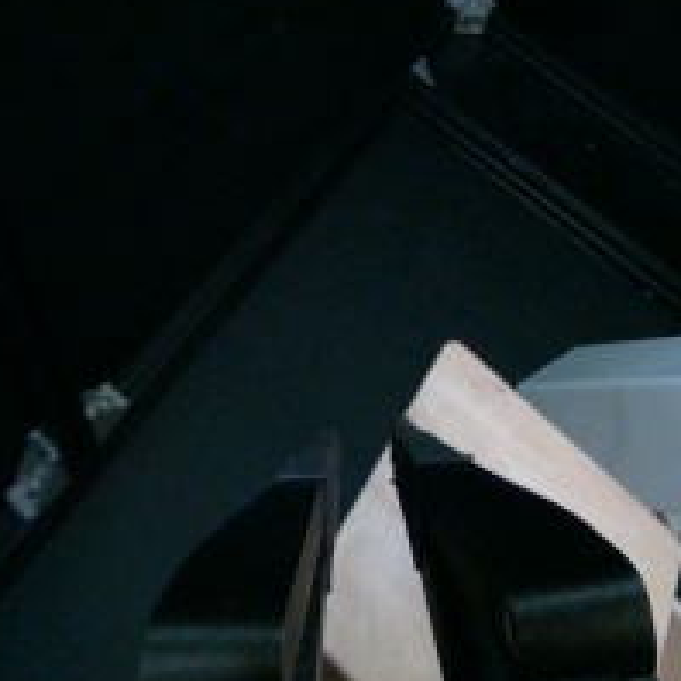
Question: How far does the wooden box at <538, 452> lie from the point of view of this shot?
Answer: Around 0.291 meters.

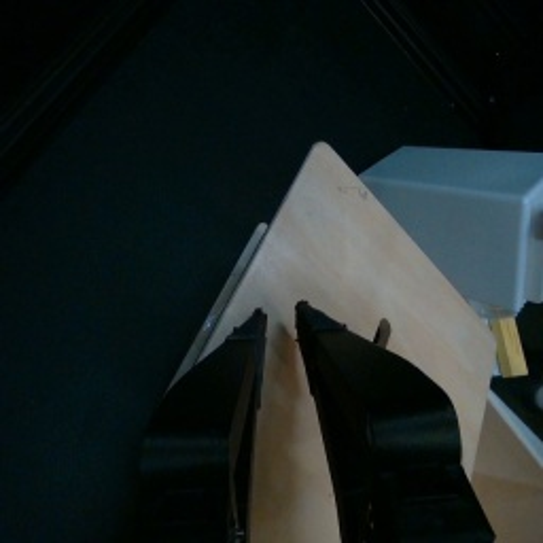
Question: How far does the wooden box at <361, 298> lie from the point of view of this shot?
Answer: Around 0.179 meters.

